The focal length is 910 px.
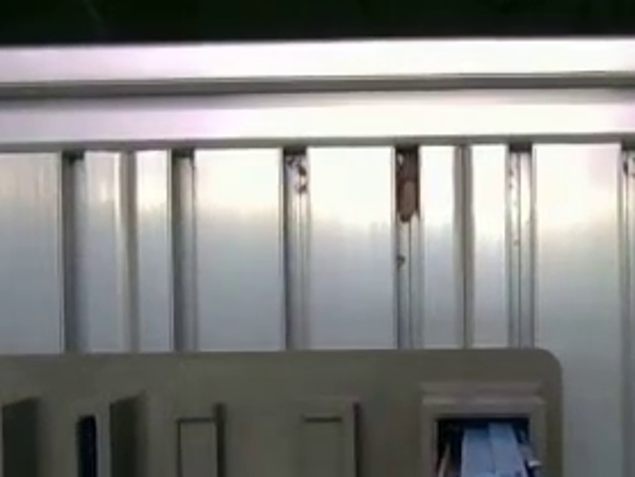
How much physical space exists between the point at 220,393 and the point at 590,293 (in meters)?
0.135

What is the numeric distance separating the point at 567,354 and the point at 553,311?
0.016 meters

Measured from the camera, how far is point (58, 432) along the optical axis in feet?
1.077

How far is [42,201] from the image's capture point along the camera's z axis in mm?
345

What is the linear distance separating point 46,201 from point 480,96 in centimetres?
16.0

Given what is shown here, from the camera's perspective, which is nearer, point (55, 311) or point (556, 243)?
point (556, 243)

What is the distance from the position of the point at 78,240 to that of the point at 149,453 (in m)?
0.082

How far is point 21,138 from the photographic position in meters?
0.347

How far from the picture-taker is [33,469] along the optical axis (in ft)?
1.072

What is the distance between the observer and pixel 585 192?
314 millimetres

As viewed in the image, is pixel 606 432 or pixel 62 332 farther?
pixel 62 332

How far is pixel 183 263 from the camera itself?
33.7cm

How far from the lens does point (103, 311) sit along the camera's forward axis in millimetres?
339

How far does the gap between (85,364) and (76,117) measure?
0.290 feet

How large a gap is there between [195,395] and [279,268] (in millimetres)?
53

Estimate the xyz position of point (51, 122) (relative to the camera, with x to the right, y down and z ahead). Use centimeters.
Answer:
(-9.3, -4.1, 34.6)

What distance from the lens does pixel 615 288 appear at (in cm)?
31.0

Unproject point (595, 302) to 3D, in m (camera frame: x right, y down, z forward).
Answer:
(0.098, 0.022, 0.311)

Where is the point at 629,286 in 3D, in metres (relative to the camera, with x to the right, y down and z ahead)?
(0.111, 0.017, 0.311)

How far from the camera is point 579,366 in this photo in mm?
310
